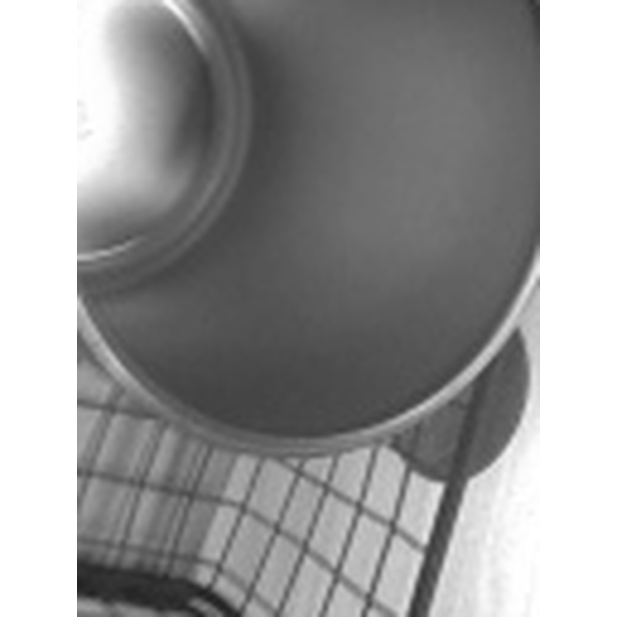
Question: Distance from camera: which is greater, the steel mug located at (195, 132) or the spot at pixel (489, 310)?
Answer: My answer is the steel mug located at (195, 132).

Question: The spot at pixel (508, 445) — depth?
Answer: About 309 mm from the camera.

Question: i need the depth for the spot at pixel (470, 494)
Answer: Somewhere near 304 mm.

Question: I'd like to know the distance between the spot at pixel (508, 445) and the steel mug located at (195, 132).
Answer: Best guess: 136 mm.

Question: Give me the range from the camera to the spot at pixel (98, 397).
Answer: Roughly 239 mm from the viewpoint.

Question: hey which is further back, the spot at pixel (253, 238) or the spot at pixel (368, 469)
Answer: It's the spot at pixel (368, 469).

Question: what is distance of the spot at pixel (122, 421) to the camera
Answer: Around 244 mm.

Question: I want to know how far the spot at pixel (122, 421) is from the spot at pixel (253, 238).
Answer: Around 56 mm.

